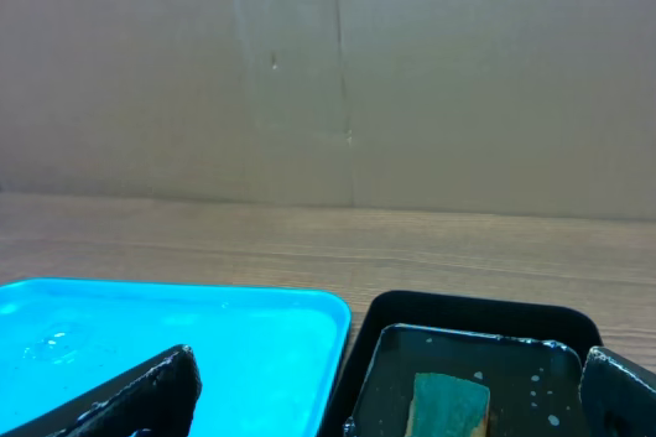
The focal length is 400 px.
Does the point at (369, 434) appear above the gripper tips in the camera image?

No.

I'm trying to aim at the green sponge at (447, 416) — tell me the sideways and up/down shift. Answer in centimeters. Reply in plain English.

You point straight at the green sponge at (447, 416) after moving 3.8 cm to the right and 15.3 cm down.

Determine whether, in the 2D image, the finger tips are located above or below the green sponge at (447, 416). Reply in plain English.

The finger tips appear above the green sponge at (447, 416) in the 2D image.

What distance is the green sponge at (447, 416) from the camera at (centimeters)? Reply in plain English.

The camera is separated from the green sponge at (447, 416) by 26.1 cm.

